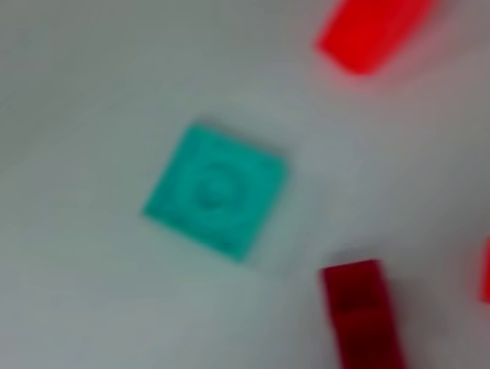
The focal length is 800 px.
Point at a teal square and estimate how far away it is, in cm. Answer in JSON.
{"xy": [220, 185], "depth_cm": 23.7}
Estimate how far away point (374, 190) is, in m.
0.230
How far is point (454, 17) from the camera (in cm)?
23.6
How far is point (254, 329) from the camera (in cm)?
22.9
